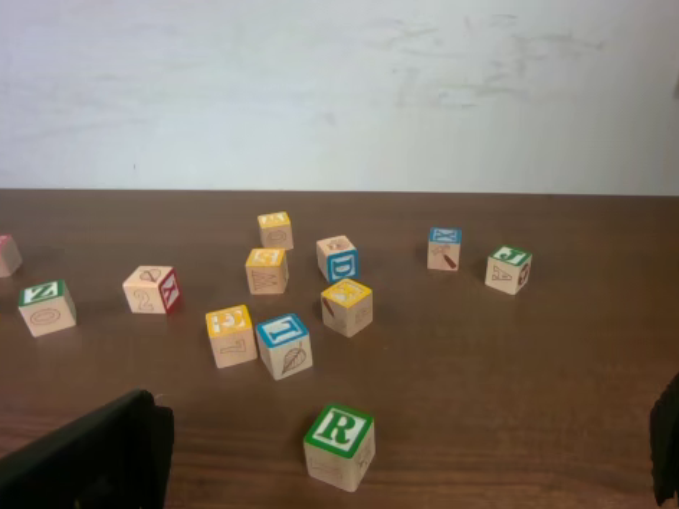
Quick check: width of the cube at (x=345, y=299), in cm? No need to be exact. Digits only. 4
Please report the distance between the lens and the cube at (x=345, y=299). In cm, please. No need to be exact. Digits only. 36
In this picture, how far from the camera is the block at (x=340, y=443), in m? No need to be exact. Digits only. 0.25
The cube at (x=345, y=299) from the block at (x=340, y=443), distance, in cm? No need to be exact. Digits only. 13
